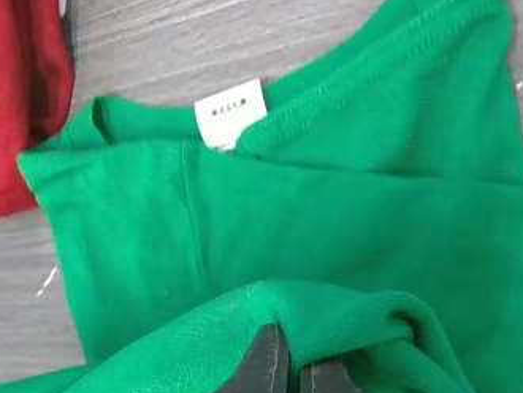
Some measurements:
Would a gripper nudging the green cloth located at <373, 219> straight to the image's closest side edge push it right or left?
a) right b) left
a
Looking at this photo directly, which side of the picture is the green cloth located at <373, 219> on, left or right?
a) right b) left
a
